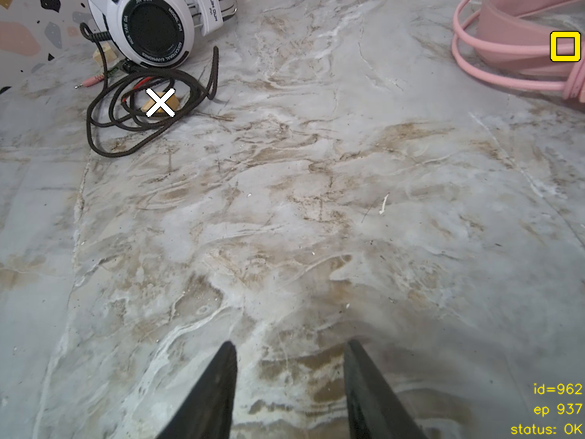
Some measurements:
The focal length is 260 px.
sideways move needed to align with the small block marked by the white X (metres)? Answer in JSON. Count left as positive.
{"left_m": 0.146}
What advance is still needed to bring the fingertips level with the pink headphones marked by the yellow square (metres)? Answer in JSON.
{"result_m": 0.146}
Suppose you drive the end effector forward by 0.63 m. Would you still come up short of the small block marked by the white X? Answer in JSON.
{"result": false}
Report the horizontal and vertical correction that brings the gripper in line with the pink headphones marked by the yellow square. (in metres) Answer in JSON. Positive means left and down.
{"left_m": -0.196, "down_m": -0.100}
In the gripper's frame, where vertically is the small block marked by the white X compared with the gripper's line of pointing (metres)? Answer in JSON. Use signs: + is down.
{"down_m": -0.054}
